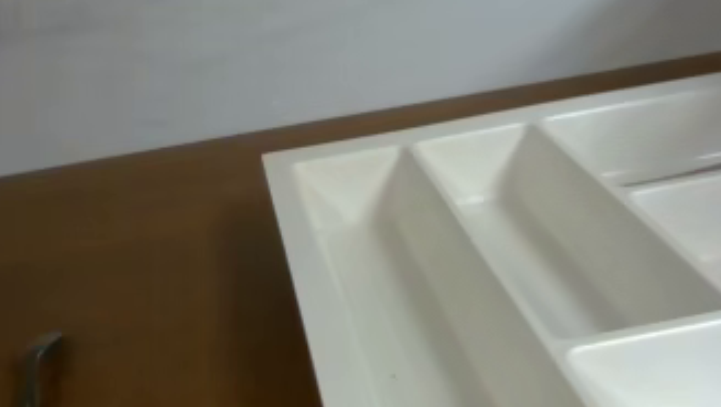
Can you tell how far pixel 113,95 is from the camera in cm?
It's 56.4cm away.

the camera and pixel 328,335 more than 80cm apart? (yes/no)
no

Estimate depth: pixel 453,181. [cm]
About 47.2cm from the camera.

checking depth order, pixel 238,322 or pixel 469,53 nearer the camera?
Pixel 238,322 is closest.

